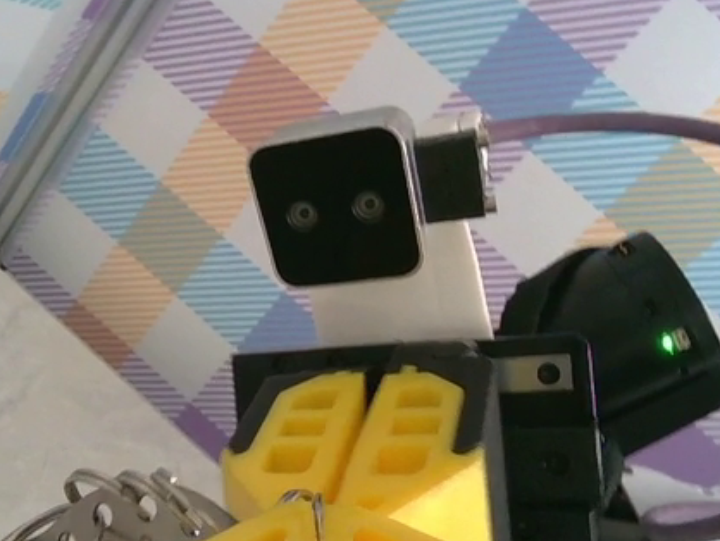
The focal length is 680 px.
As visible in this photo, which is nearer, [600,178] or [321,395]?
[321,395]

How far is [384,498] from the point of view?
0.116 metres

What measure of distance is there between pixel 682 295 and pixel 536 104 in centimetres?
42.6

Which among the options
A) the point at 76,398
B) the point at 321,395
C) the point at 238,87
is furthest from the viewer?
the point at 238,87

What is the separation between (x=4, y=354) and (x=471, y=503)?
1.911ft

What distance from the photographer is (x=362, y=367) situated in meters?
0.176

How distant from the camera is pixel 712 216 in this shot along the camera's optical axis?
618mm

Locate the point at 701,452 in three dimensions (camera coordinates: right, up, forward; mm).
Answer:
(329, -175, 665)

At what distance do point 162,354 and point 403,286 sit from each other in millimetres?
613

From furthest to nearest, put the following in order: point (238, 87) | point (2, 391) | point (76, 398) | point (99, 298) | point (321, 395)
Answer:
point (99, 298), point (238, 87), point (76, 398), point (2, 391), point (321, 395)

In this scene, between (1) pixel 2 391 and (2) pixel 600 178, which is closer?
(1) pixel 2 391

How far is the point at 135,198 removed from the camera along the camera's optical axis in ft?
2.348

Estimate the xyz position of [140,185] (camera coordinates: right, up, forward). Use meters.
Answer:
(-0.235, 0.091, 0.711)

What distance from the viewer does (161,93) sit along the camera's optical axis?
2.248 feet

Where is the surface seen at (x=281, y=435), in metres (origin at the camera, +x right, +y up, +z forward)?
(-0.017, -0.036, 0.145)

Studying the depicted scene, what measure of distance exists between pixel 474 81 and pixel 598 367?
1.456 ft

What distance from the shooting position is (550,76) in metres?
0.617

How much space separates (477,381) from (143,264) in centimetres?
63.5

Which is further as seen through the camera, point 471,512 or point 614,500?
point 614,500

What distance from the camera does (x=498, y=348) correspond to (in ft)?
0.613

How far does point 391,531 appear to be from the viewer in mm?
81

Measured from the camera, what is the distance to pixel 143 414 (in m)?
0.659

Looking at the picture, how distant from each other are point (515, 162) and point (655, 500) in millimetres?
399
